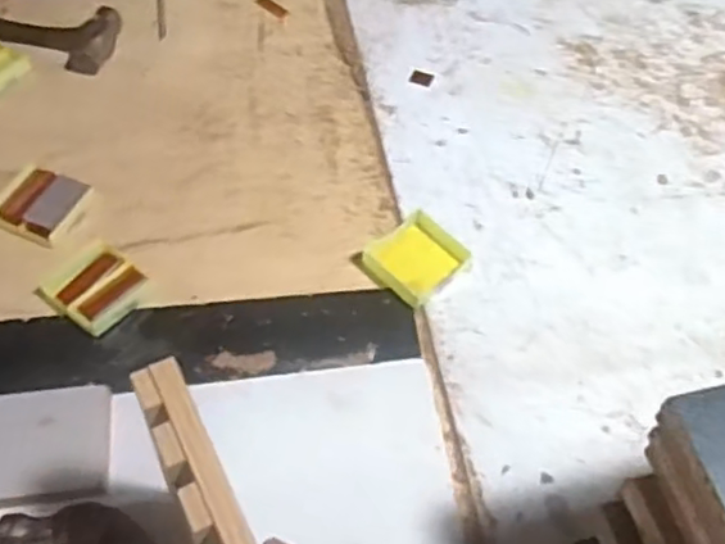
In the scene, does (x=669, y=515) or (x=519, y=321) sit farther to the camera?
(x=519, y=321)

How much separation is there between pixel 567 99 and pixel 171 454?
21.90 inches

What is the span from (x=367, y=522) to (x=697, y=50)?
0.594m

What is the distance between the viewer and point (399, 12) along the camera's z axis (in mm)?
824

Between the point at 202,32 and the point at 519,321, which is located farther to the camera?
the point at 202,32

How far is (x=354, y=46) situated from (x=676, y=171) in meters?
0.335

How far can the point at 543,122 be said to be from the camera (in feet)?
2.459

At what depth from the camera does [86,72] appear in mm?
771

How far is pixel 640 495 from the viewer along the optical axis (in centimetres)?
40.8

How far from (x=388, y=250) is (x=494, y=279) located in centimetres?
9.0

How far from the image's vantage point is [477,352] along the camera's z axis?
0.610 metres

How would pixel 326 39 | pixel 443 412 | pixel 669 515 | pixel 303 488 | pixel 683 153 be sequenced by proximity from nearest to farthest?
pixel 669 515
pixel 303 488
pixel 443 412
pixel 683 153
pixel 326 39

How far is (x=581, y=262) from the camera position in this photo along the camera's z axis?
2.164 ft

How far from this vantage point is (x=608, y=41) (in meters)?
0.810

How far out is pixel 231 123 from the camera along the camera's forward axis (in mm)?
743

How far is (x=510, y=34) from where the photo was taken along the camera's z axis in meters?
0.813

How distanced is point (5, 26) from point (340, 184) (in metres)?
0.386

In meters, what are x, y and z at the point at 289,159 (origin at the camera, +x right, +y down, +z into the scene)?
(-0.066, -0.102, 0.718)

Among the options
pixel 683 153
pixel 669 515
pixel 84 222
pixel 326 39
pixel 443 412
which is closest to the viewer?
pixel 669 515

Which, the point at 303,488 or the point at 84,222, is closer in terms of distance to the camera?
the point at 303,488

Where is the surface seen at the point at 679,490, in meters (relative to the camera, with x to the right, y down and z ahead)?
(0.150, 0.104, 0.377)

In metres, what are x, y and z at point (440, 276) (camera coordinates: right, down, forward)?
(0.064, 0.003, 0.647)

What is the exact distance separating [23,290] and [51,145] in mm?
157
